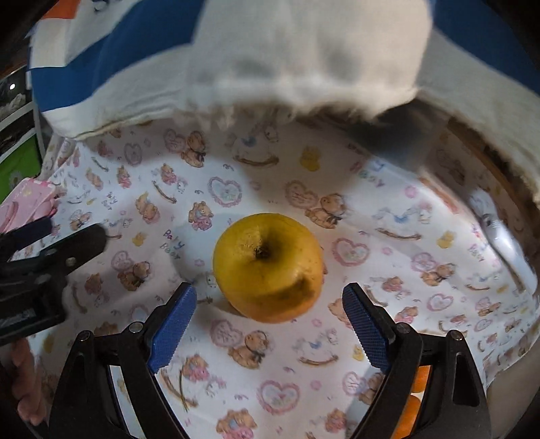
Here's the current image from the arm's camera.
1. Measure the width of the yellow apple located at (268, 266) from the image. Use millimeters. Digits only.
83
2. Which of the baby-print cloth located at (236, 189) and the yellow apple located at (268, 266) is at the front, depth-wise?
yellow apple
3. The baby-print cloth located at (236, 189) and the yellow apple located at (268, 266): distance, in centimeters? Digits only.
8.8
